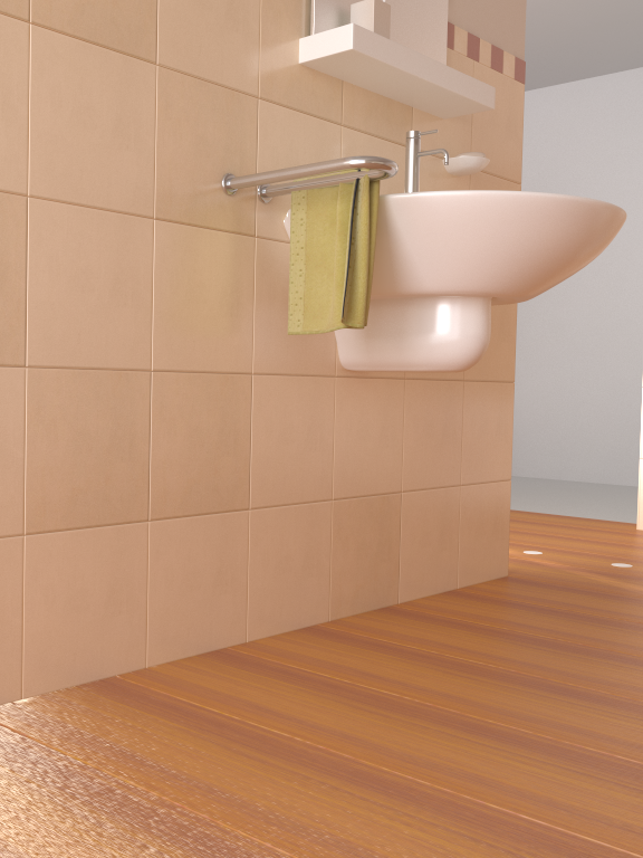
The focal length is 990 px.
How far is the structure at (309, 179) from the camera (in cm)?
179.3
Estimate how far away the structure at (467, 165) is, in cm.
240.3
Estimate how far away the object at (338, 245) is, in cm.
183.7
